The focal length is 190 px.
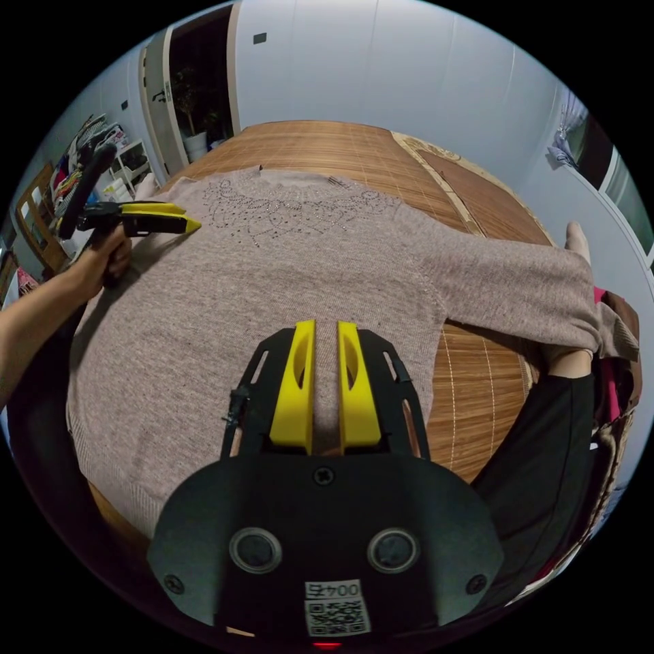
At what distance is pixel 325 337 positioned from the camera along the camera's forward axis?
0.615 feet

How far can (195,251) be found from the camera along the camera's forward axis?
225 millimetres

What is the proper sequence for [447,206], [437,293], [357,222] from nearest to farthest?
[437,293] < [357,222] < [447,206]

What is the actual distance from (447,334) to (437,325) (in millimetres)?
18

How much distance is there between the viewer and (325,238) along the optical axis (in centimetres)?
24.0

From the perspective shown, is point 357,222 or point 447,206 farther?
point 447,206

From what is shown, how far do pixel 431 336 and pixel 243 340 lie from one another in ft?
0.66

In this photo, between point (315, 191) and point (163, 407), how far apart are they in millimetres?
400

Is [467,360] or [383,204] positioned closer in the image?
[467,360]

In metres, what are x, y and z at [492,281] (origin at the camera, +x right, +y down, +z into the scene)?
(0.214, -0.068, 0.186)

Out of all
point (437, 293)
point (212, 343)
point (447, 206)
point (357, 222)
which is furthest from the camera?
point (447, 206)

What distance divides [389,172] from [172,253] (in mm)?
521

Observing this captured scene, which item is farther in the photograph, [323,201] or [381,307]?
[323,201]

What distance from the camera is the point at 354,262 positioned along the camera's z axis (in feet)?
0.74

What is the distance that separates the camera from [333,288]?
0.21 metres

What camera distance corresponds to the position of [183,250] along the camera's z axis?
0.742ft

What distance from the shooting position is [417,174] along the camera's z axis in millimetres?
401

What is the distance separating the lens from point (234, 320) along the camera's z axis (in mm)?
189

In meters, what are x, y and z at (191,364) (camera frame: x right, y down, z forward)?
(-0.141, 0.031, 0.166)

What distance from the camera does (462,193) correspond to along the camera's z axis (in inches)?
15.59

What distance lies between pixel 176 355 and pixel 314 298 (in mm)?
166

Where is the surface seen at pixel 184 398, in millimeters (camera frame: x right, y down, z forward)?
(-143, 63, 152)

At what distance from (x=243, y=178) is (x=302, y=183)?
0.467ft
